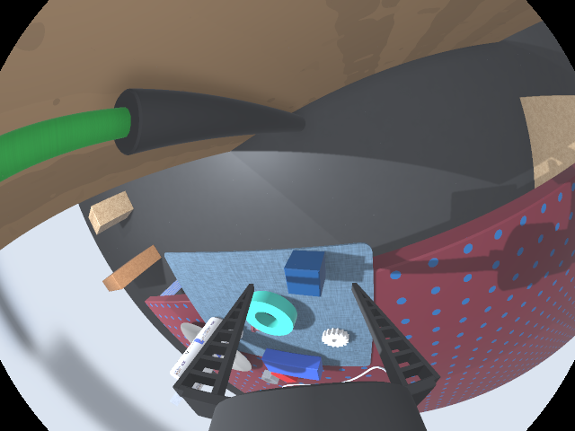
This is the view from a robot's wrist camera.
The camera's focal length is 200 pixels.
Say how far the tool tip is from the nut at (269, 376). Give it in cm. Leave out the unit.
34.6
Which way, and how far, should the hand shift sideways to be centered on the block at (293, 364) in cm? Leave out the unit. Count left as positive.
0.5
How should the TCP move, along its own three axes, to reach the gear at (335, 337) in cm? Leave out the unit. Positive means left and up and forward.
-4.7, -10.7, 3.9
how far forward along the gripper's pointing direction is the block at (293, 364) relative to the finger tips
Give it in cm. Leave out the unit.
5.9
From the wrist cam's point of view, where is the roll of tape at (275, 308) relative to the gripper's aim, horizontally and vertically in cm? Leave out the unit. Positive means left and up.
2.8, -5.6
How far apart are the jaw tips and the block at (305, 273) in cm? Leave out the unit.
1.3
